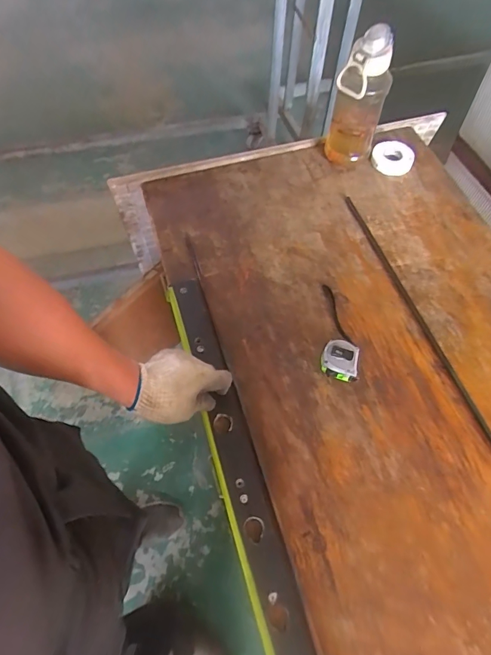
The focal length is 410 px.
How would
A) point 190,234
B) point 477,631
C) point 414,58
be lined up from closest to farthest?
point 477,631 < point 190,234 < point 414,58

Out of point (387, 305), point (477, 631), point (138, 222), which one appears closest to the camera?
point (477, 631)

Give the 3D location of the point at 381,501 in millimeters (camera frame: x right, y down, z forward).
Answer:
(190, 242, 577)

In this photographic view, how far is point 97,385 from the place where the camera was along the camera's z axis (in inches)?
19.57

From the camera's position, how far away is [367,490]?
1.917 ft

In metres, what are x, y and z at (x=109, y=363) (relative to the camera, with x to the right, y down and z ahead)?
(-0.162, 0.042, 0.494)

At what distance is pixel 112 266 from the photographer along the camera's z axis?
163.6 centimetres

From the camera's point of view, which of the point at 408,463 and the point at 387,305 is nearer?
the point at 408,463

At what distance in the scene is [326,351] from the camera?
66.4 cm

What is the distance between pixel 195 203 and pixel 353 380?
48.4 cm

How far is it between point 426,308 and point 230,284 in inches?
13.69

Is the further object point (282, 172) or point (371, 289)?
point (282, 172)

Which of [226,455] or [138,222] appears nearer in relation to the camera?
[226,455]

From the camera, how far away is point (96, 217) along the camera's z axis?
6.628ft

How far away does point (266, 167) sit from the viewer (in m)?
0.895

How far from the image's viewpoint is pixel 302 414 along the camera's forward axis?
25.14 inches

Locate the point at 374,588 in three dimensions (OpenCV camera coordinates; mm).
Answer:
(164, 330, 523)

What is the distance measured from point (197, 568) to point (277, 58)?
78.99 inches

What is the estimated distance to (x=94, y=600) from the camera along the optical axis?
332mm

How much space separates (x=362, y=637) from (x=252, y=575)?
0.147 meters

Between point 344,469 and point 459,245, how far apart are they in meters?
0.484

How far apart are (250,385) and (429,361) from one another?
295mm

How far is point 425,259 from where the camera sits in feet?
2.546
